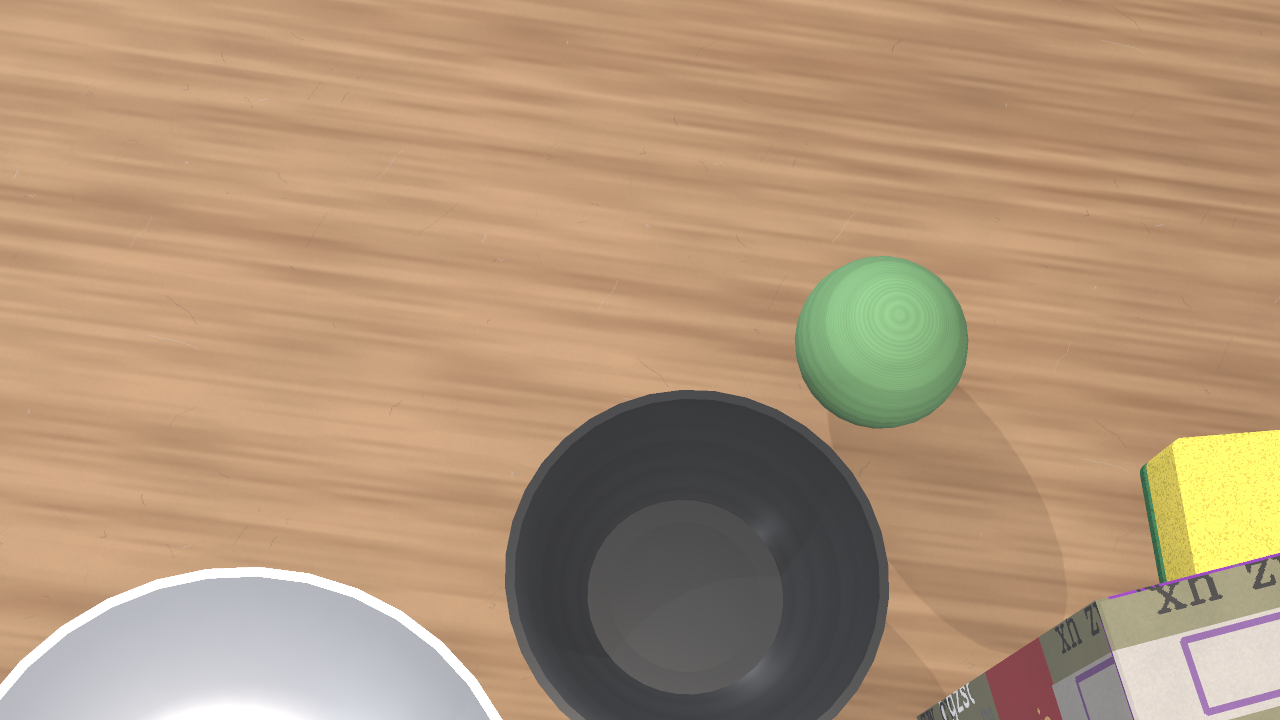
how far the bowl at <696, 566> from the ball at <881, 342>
9.6 cm
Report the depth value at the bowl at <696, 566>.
72.1 cm
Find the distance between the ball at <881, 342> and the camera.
69.7 cm
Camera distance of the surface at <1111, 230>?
77.7 cm
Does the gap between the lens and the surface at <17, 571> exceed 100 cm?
no
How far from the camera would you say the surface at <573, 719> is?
66.9 cm
